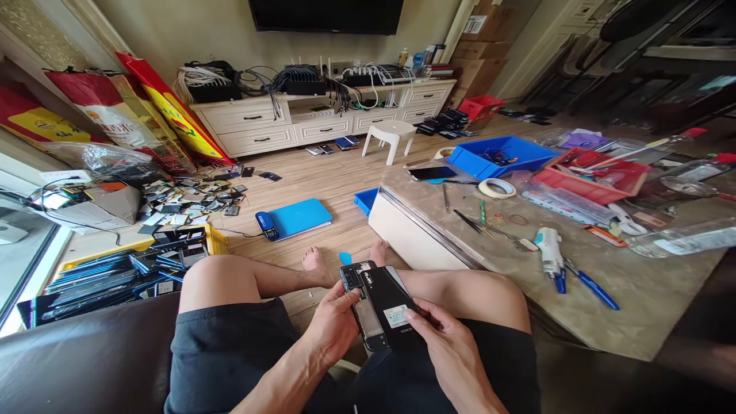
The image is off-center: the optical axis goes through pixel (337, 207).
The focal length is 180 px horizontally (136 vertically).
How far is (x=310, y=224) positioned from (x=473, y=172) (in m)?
0.74

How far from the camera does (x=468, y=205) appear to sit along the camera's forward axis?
1.776 ft

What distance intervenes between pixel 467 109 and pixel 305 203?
1927 millimetres

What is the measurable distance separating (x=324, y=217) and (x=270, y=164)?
801mm

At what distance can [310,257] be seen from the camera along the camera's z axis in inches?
30.66

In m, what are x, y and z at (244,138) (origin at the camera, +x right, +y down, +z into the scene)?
(-0.635, -0.624, 1.220)

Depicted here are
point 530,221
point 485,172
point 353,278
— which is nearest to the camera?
point 353,278

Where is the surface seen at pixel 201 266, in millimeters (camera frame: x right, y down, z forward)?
(-275, 159, 361)

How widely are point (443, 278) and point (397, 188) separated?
0.35m

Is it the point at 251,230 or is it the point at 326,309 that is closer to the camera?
the point at 326,309

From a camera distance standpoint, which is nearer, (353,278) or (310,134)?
(353,278)

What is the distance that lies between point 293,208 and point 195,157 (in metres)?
1.15

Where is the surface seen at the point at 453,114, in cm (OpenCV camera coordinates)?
(111.5, -118.8, 172.9)

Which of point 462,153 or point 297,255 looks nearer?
point 462,153

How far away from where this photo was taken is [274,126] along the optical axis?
121.9 cm

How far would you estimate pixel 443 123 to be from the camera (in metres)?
1.75

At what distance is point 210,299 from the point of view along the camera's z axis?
31.2cm

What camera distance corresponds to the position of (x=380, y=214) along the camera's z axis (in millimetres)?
738

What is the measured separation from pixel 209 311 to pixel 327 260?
0.54m

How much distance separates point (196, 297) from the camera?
0.32 metres

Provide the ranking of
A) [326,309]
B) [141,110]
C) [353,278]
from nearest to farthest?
1. [326,309]
2. [353,278]
3. [141,110]

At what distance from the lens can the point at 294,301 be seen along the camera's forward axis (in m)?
0.70

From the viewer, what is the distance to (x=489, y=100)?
185.2 centimetres
